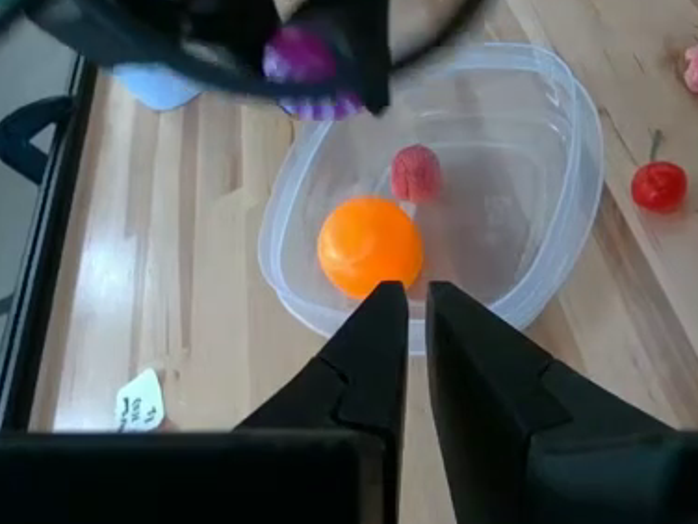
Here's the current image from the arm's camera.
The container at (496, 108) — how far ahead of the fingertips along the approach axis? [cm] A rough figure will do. 26
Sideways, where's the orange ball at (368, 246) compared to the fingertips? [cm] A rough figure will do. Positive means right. -1
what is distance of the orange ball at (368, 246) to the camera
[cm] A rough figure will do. 29
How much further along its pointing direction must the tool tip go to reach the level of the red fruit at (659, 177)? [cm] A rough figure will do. 16
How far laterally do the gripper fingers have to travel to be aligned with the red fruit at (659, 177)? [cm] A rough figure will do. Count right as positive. +12
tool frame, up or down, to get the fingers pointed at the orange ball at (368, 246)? down
